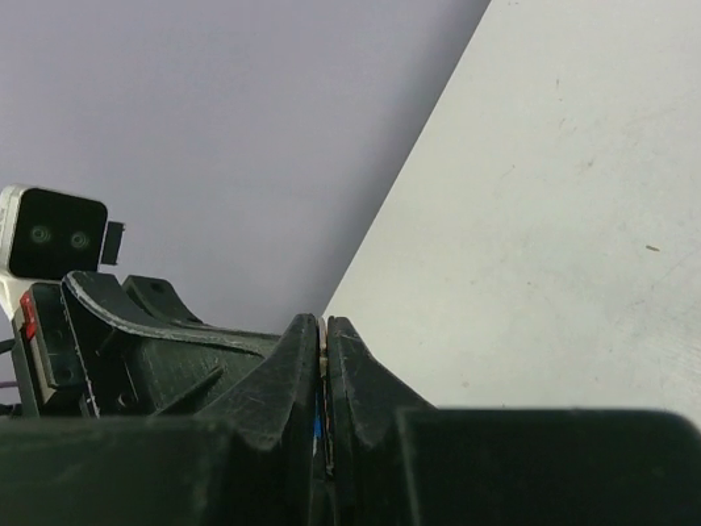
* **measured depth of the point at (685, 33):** 543 mm
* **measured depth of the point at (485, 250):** 629 mm
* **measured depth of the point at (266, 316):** 809 mm
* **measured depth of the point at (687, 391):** 428 mm
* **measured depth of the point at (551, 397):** 507 mm
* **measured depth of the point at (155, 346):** 189 mm
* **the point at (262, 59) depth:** 677 mm
